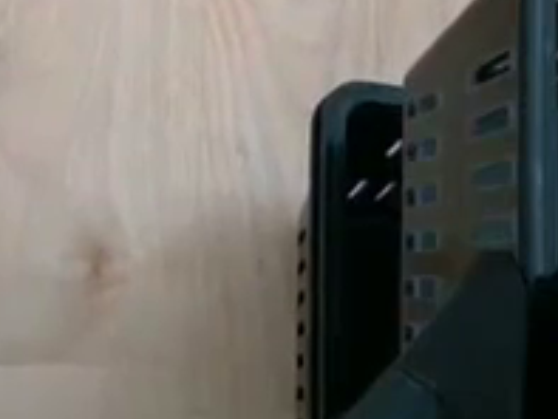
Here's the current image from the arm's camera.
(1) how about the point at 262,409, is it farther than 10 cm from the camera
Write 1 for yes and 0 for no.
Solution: 1
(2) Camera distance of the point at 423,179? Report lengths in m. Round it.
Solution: I'd estimate 0.13 m.
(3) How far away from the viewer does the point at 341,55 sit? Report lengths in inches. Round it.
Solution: The depth is 9 in.
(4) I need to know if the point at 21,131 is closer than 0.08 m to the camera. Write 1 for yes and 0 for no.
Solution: 0
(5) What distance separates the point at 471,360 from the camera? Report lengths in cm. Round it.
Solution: Roughly 8 cm from the viewpoint.
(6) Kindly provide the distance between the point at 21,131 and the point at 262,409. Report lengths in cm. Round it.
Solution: Around 8 cm.
